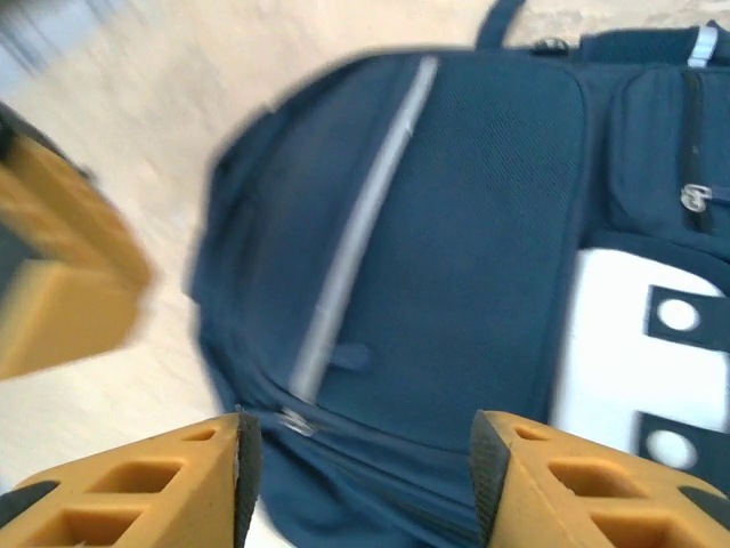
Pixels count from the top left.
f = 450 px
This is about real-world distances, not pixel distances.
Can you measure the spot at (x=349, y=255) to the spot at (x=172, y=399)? ~6.8 in
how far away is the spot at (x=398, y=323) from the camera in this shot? ~8.8 in
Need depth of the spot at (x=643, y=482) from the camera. ~2.5 in
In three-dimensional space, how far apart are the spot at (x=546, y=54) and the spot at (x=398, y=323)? ~9.2 in
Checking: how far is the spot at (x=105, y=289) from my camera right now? ~4.7 in
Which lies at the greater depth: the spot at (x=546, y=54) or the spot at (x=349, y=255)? The spot at (x=546, y=54)
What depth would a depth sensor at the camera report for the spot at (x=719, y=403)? ~7.2 in
